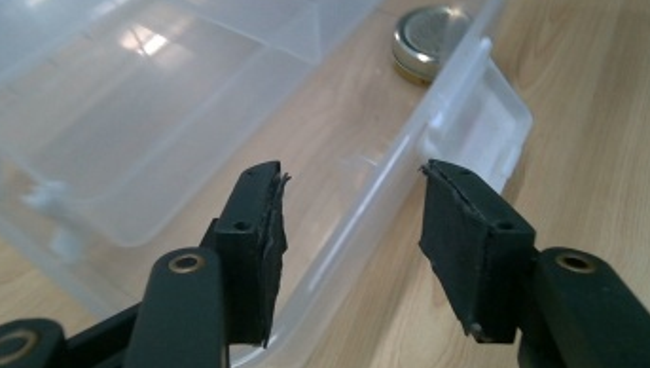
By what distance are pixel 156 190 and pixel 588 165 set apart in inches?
11.32

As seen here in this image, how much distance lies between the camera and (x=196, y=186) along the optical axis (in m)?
0.28

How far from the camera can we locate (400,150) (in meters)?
0.17

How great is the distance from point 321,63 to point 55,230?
229 millimetres

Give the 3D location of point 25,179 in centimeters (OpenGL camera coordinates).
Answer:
(-21.6, 0.3, -28.8)

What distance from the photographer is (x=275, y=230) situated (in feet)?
0.30

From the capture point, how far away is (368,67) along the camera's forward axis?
0.33 m

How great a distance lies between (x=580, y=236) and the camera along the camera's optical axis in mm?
246

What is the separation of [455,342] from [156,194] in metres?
0.21

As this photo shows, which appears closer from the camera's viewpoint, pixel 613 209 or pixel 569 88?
pixel 613 209

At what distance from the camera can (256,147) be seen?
0.961ft

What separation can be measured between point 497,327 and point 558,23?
353 mm

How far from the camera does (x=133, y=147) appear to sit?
0.984ft

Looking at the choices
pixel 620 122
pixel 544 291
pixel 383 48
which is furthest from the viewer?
pixel 383 48

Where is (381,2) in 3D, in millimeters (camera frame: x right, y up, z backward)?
(52, 168, -376)

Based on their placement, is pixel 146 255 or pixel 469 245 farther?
pixel 146 255

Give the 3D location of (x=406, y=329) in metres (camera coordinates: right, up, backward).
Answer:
(0.043, -0.077, -0.223)

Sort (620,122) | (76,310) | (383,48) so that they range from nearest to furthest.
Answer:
1. (76,310)
2. (620,122)
3. (383,48)

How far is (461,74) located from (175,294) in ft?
0.54

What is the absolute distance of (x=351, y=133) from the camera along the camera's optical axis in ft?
0.97

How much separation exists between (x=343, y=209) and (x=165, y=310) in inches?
8.11

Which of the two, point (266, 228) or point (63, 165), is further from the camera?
point (63, 165)

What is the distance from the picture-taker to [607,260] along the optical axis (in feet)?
0.78
